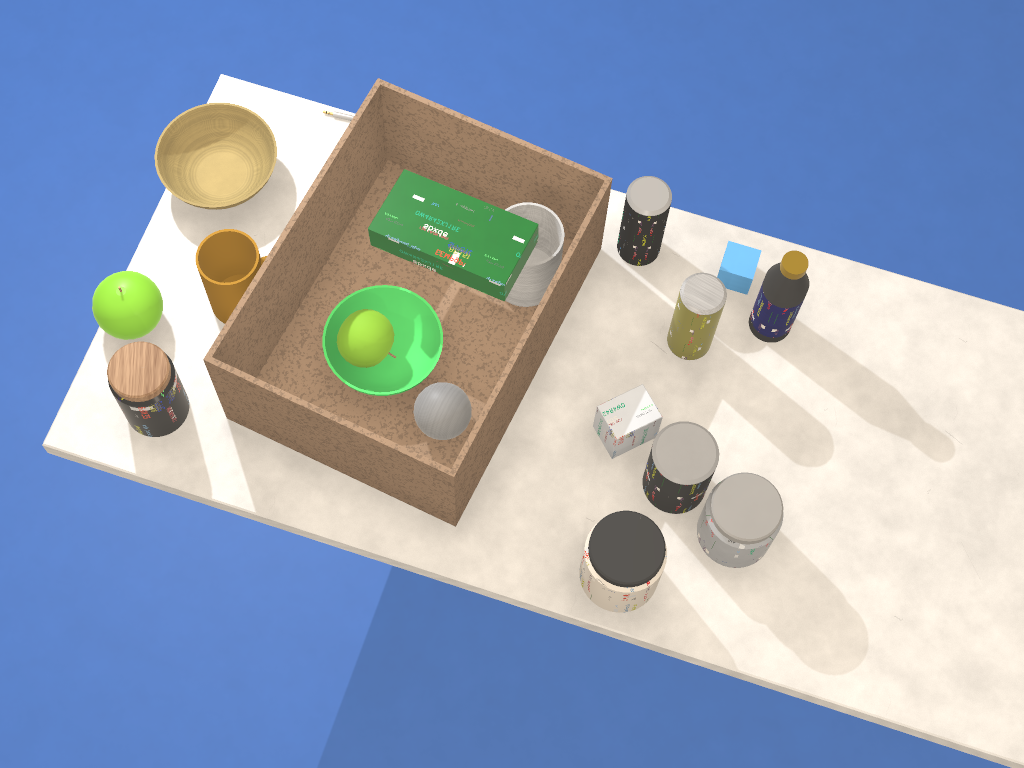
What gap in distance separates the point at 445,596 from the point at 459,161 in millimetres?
905

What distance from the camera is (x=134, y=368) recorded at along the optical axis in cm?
168.3

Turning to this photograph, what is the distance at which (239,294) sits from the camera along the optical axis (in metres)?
1.76

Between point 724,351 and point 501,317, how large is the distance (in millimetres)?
272

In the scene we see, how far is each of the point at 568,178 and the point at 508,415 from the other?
0.925 ft

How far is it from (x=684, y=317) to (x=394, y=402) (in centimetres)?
35.4

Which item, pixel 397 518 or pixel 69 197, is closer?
pixel 397 518

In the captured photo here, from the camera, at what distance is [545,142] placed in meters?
2.85

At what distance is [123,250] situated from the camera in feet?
9.00

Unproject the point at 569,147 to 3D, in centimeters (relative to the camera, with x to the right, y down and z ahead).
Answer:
(10.7, -44.0, 284.7)

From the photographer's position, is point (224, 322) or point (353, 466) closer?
point (353, 466)

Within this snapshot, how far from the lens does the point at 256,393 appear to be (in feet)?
5.42

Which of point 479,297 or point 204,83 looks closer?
point 479,297

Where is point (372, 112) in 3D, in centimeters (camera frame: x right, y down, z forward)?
(-16.3, -31.8, 179.2)

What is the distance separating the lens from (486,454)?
68.11 inches

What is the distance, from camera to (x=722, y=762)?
2.41 m

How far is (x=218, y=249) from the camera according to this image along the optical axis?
1.79 meters
